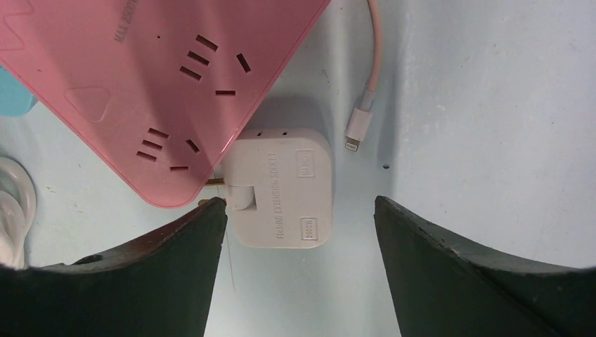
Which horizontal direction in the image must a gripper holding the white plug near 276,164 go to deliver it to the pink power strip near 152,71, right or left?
left
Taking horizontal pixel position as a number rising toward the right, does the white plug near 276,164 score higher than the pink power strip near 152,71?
yes
